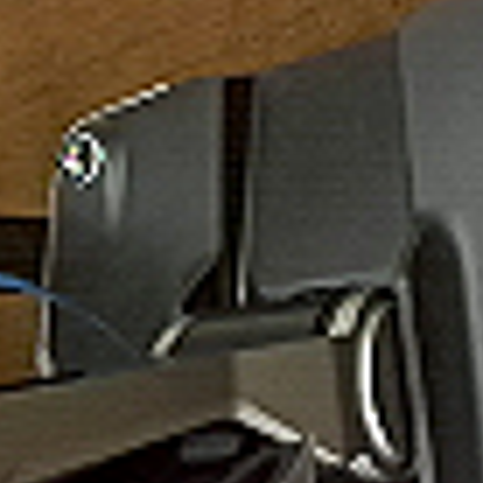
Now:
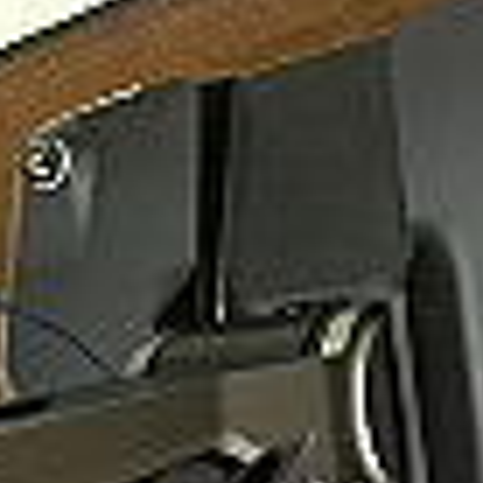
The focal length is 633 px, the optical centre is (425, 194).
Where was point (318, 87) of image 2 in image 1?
[332, 82]
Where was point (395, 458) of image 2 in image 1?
[401, 432]
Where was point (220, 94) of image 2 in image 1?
[241, 89]
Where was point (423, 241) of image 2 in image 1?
[428, 230]
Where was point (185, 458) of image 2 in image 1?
[202, 423]
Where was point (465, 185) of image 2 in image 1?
[469, 176]
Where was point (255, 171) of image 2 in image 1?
[274, 163]
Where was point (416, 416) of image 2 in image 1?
[421, 393]
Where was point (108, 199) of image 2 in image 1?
[138, 191]
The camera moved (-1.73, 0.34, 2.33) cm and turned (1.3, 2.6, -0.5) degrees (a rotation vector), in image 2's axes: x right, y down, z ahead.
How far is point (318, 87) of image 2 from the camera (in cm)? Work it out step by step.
In image 1: (332, 82)
Lens distortion: small
Without the rotation = (332, 82) rotated by (-1.3, -2.6, 0.5) degrees = (304, 95)
Disparity in x = 304 − 318 = -14 px
Pixels from centre = 304 − 425 = -121 px
Depth = (focal length × move right − pixels from centre × move ahead) / disparity = (633 × (-1.73) − (-121) × 2.33) / (-14) = (-1095.09 − (-281.93)) / (-14) = -813.16 / (-14) = 58.1 cm
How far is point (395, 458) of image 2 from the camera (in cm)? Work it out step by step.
In image 1: (401, 432)
Lens distortion: small
Without the rotation = (401, 432) rotated by (-1.3, -2.6, 0.5) degrees = (370, 449)
Disparity in x = 370 − 395 = -25 px
Pixels from centre = 370 − 425 = -55 px
Depth = (focal length × move right − pixels from centre × move ahead) / disparity = (633 × (-1.73) − (-55) × 2.33) / (-25) = (-1095.09 − (-128.15)) / (-25) = -966.94 / (-25) = 38.7 cm
